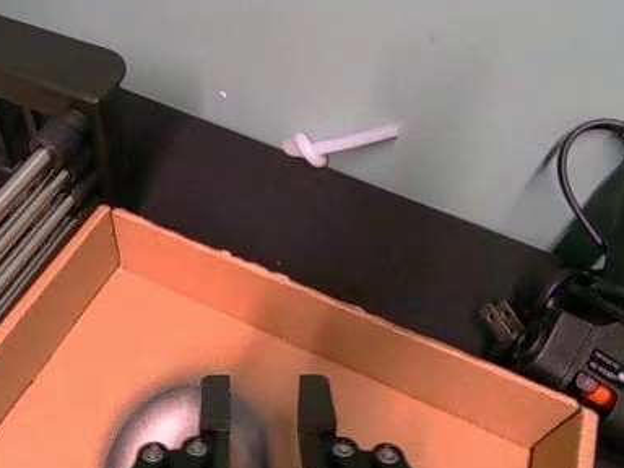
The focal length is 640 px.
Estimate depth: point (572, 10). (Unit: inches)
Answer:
Approximately 10.0 inches.
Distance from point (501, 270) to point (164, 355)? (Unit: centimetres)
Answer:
Approximately 16.6 centimetres.
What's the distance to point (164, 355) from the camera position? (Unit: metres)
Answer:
Approximately 0.270 metres.
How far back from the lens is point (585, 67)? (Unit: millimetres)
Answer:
Approximately 267 millimetres.
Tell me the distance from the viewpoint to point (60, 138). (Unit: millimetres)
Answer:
Approximately 231 millimetres.
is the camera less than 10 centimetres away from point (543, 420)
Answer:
No.
